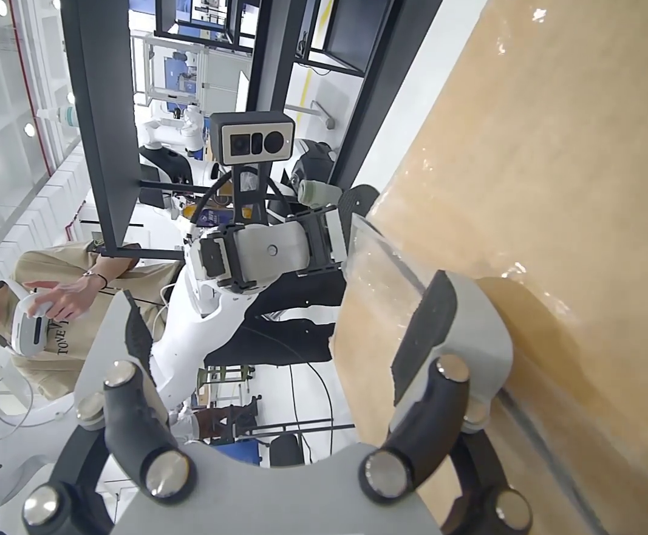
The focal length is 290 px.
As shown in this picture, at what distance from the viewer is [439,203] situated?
12.4cm

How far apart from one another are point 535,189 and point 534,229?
0.042 feet

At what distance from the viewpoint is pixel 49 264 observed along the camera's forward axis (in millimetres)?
699

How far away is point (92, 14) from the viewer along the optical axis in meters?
0.386

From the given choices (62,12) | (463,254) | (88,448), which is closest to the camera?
(88,448)

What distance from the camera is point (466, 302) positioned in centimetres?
8.6

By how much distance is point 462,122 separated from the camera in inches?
4.75

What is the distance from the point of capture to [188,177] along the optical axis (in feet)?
4.055

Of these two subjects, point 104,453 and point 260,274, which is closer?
point 104,453

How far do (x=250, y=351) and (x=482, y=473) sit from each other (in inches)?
31.46

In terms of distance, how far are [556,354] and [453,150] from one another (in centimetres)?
8.1

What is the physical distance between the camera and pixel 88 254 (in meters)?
0.717

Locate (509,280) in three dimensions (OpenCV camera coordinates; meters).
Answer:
(0.057, 0.005, 0.097)

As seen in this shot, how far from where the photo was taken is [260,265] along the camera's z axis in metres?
0.210

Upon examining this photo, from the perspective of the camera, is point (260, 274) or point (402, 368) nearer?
point (402, 368)

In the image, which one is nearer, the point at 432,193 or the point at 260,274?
the point at 432,193

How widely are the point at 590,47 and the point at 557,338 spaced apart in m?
0.084

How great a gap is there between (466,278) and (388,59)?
80.3 cm

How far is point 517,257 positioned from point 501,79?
2.59 inches

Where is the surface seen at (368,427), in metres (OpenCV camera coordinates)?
(0.025, 0.096, 0.180)

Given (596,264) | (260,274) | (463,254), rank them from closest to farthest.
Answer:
(596,264) < (463,254) < (260,274)

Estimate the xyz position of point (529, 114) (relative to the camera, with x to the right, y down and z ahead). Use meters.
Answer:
(0.067, -0.050, 0.098)

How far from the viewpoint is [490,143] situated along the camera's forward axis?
110 millimetres
